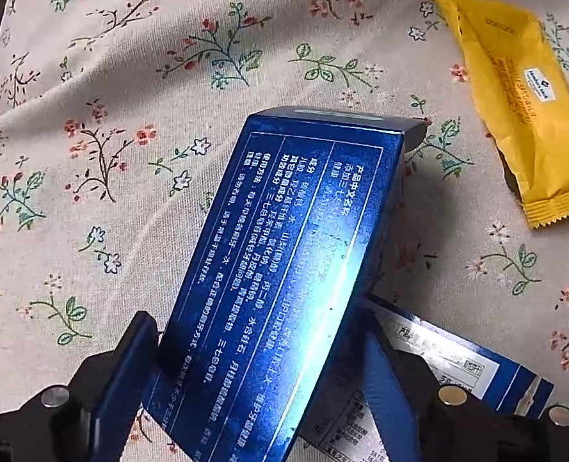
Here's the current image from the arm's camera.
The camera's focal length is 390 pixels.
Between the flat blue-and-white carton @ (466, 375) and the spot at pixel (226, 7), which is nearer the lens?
The flat blue-and-white carton @ (466, 375).

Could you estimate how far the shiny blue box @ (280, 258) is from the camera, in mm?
103 mm.

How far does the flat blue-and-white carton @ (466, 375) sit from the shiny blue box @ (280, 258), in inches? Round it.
2 in.

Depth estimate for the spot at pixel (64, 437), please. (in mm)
64 mm.

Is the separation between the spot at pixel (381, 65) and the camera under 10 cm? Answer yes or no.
No.

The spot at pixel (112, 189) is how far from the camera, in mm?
165 mm.

